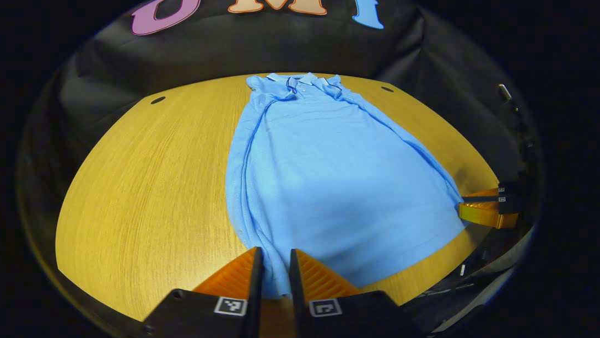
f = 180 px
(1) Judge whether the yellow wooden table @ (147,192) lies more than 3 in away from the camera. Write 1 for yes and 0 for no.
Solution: 1
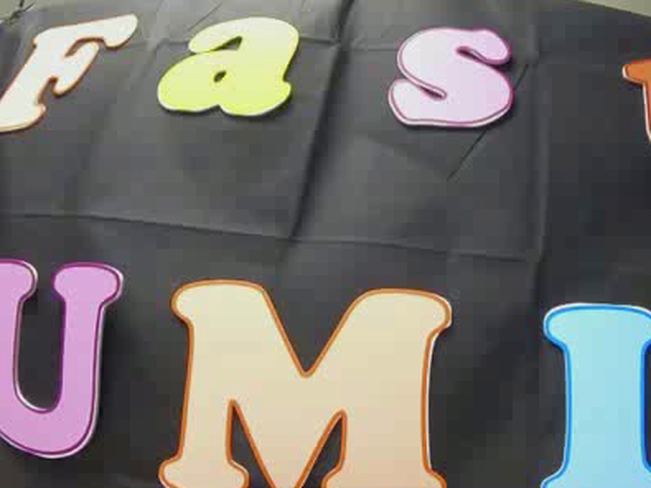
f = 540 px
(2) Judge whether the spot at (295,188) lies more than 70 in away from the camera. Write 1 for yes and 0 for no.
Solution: 0
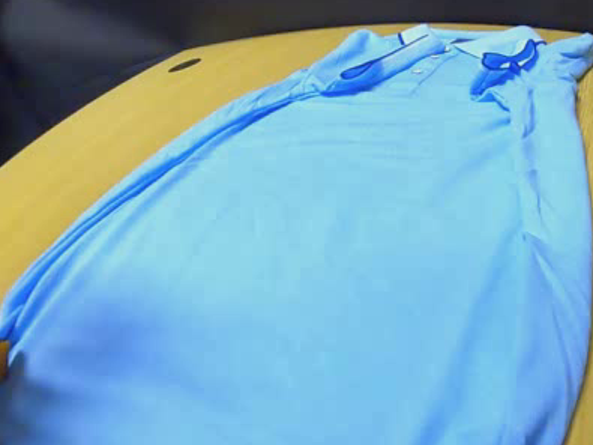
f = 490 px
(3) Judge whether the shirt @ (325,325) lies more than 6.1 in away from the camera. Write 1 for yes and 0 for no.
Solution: 1
